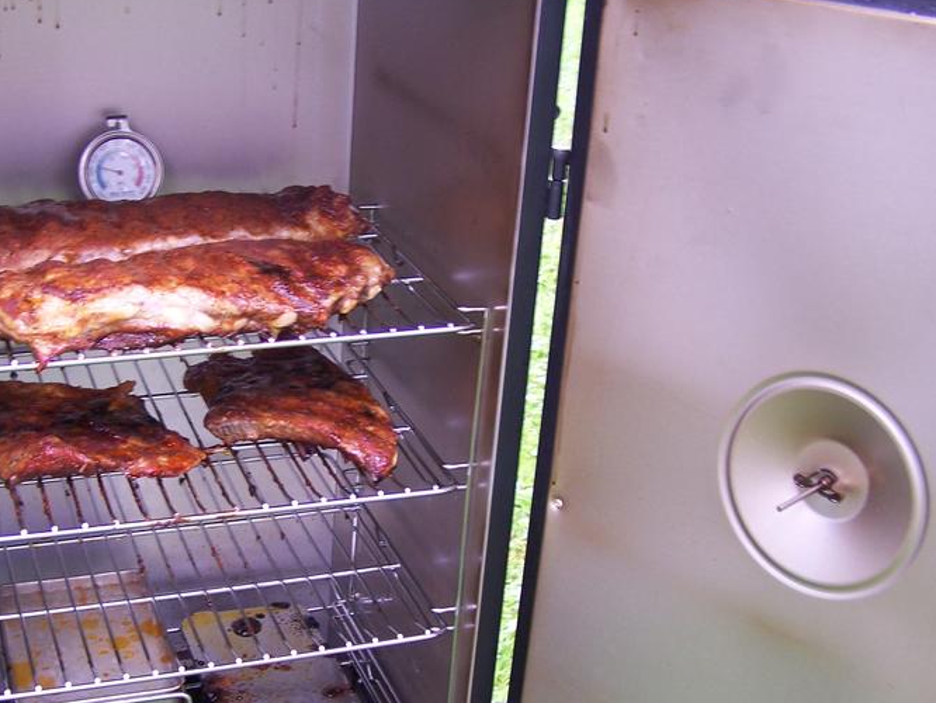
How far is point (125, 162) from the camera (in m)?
1.043
